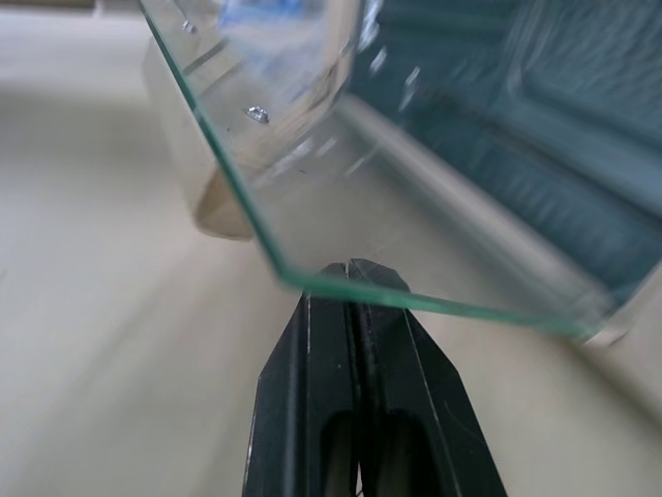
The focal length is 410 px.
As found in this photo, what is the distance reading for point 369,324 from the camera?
2.69 inches

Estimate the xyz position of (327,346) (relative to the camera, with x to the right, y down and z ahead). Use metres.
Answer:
(0.000, 0.015, 0.063)

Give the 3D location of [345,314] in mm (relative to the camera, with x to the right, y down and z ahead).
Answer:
(4, 11, 70)

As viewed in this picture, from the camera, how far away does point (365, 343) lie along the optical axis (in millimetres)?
65

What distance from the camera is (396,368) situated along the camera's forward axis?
0.202ft

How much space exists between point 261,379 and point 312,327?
1.2 centimetres

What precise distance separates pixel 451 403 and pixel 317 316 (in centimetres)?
2.5

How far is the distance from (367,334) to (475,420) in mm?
20

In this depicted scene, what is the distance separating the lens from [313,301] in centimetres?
7.4

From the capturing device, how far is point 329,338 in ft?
0.213

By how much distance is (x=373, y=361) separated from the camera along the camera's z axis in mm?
62

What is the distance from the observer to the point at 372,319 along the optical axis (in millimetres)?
69

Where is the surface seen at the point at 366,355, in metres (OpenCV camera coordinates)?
(0.006, 0.017, 0.064)

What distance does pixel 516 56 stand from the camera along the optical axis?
0.323 m

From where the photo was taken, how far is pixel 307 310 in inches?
2.84
